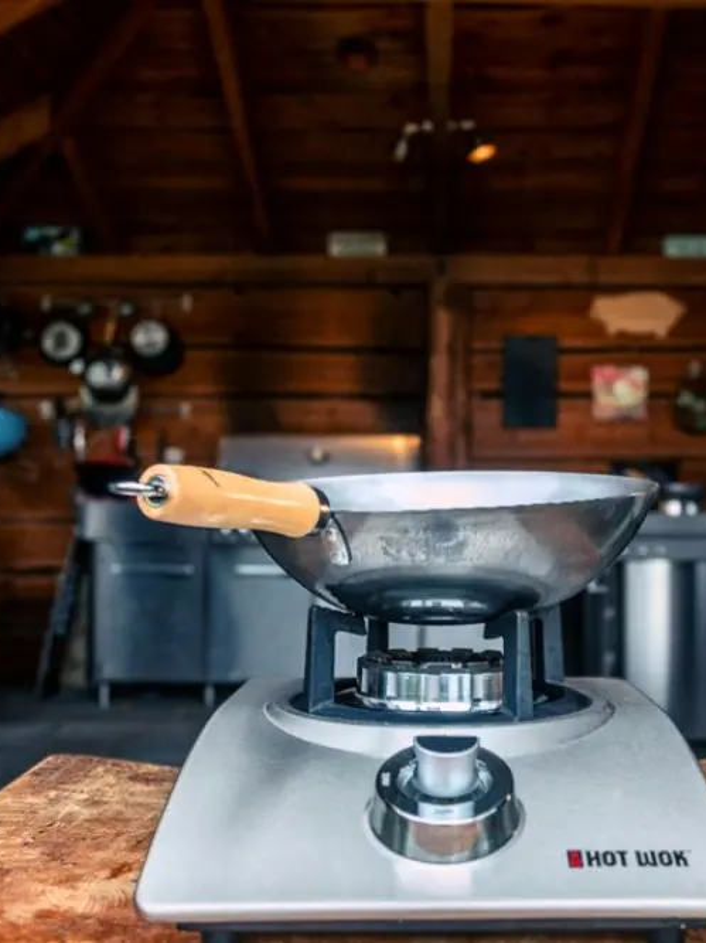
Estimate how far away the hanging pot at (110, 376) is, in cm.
560.2
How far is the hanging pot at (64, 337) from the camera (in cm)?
566.4
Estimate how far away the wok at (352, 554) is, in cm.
65.7
